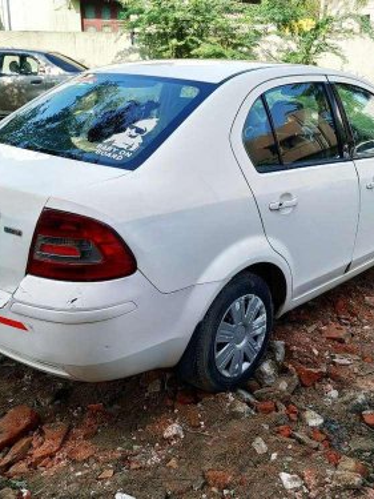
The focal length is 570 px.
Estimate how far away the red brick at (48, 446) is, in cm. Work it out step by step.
Edges: (58, 422), (38, 464)
Physical size ≈ 21.6 cm
Size in pixels = sqrt((58 - 38)^2 + (464 - 422)^2) = 47 px
Distance = focal length * physical size / size in pixels = 570 * 21.6 / 47 = 262.0 cm
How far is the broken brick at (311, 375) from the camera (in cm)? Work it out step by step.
Edges: (296, 373), (324, 373)
Physical size ≈ 15.7 cm
Size in pixels = 324 - 296 = 28 px
Distance = focal length * physical size / size in pixels = 570 * 15.7 / 28 = 319.6 cm
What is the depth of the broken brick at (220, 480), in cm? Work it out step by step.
Edges: (205, 478), (233, 478)
Physical size ≈ 12.0 cm
Size in pixels = 233 - 205 = 28 px
Distance = focal length * physical size / size in pixels = 570 * 12.0 / 28 = 244.3 cm
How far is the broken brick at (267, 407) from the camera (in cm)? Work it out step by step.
Edges: (255, 407), (276, 406)
Physical size ≈ 10.5 cm
Size in pixels = sqrt((276 - 255)^2 + (407 - 406)^2) = 21 px
Distance = focal length * physical size / size in pixels = 570 * 10.5 / 21 = 285.0 cm
